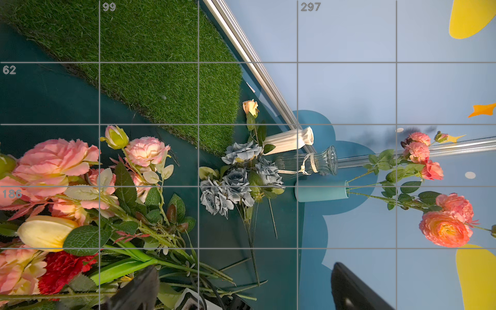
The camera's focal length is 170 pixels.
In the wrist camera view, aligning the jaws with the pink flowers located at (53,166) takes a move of 18.7 centimetres left and 1.4 centimetres up.
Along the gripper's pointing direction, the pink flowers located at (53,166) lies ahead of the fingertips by 9.1 centimetres.
